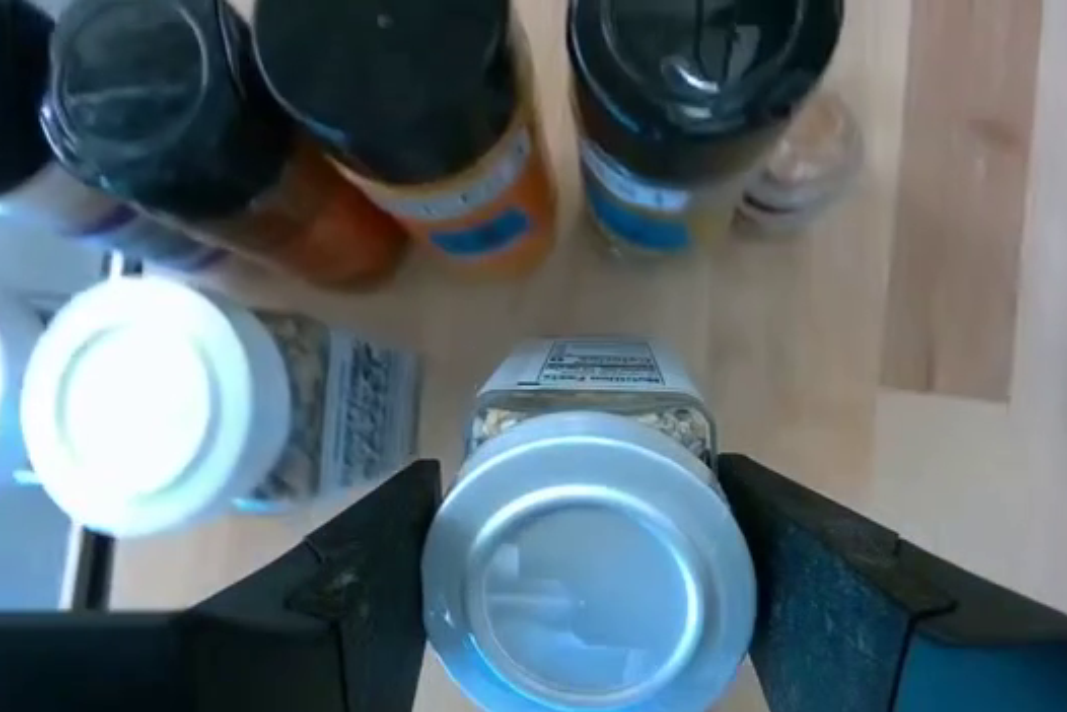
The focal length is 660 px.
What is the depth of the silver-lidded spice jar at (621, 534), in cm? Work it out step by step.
Physical span ≈ 3.9 cm
Endpoints: (429, 534), (743, 534)
Span in pixels = 743 - 429 = 314 px
Distance = focal length · physical span / span in pixels = 660 · 3.9 / 314 = 8.2 cm
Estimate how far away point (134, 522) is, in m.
0.110
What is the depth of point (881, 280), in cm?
24.0
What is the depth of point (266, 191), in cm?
13.5
